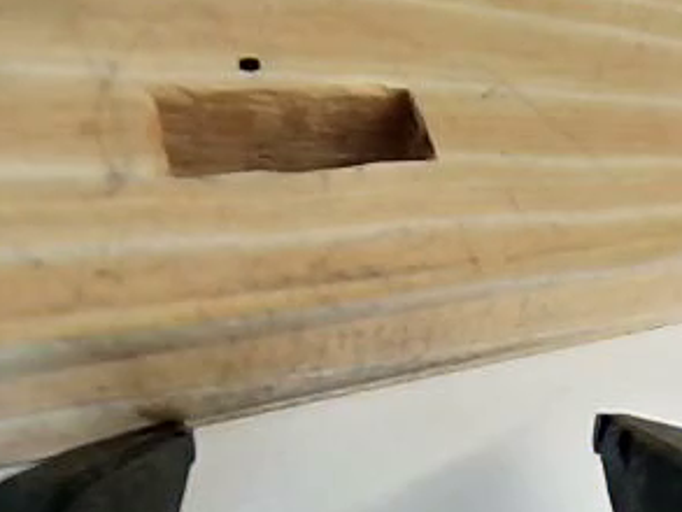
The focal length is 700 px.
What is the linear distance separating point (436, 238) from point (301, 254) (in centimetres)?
1.9

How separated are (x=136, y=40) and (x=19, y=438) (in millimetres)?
55

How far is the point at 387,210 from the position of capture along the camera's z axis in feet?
0.32

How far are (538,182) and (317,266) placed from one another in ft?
0.13

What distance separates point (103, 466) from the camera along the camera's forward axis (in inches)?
2.98

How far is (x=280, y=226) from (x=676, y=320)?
0.09 m

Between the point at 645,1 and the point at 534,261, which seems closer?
the point at 534,261

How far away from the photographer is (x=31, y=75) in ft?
0.32

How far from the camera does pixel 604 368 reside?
13.3cm

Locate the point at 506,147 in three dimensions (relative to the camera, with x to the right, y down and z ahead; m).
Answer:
(0.026, -0.017, 0.112)

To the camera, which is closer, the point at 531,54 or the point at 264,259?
the point at 264,259

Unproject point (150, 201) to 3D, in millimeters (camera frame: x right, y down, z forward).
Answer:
(-23, -6, 90)

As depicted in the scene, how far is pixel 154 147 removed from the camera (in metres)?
0.09

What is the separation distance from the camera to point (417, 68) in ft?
0.38

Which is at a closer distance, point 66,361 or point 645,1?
point 66,361

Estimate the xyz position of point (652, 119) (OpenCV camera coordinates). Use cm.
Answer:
(5.7, -2.5, 12.7)

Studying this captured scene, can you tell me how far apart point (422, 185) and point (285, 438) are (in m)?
0.04

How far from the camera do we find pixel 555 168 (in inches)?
4.42

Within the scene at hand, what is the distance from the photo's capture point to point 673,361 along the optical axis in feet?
0.46

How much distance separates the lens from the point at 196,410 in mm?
104
